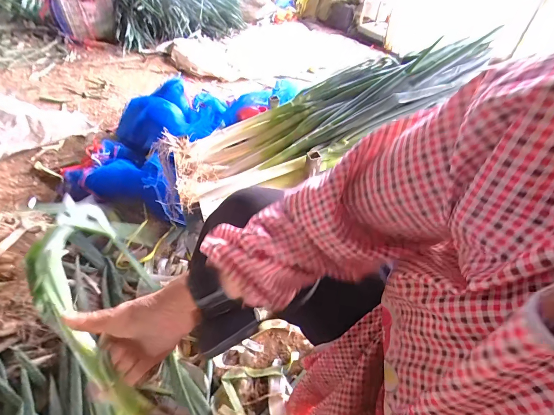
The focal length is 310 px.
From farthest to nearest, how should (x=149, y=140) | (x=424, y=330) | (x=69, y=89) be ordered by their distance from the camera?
(x=69, y=89) → (x=149, y=140) → (x=424, y=330)

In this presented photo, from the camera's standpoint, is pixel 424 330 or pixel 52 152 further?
pixel 52 152

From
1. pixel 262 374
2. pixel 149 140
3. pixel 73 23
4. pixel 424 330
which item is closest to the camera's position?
pixel 424 330

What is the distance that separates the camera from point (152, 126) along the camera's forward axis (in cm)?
118.5

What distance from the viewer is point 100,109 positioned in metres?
1.582

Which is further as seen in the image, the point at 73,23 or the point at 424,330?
the point at 73,23

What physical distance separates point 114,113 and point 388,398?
1.686 m

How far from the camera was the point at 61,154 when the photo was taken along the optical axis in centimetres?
129.4

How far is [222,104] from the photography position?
44.64 inches

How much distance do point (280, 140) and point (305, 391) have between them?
54.2 centimetres

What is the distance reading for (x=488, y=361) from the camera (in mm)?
172

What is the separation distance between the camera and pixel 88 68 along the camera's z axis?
6.341ft

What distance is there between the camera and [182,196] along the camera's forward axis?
0.670 m

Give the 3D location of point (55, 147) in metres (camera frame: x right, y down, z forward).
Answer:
(-0.954, -0.260, 1.314)

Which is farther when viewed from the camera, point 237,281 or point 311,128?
point 311,128

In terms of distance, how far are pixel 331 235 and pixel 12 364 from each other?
2.520ft

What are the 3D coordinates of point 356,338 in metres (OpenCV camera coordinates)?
(0.113, 0.186, 0.434)

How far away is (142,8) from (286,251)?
2458mm

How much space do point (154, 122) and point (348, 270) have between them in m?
1.083

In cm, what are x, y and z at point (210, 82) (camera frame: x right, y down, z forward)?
(-40.9, -76.5, 186.8)

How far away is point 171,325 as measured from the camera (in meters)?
0.338

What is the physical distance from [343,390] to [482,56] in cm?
83.7

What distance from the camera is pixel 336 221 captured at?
308 millimetres
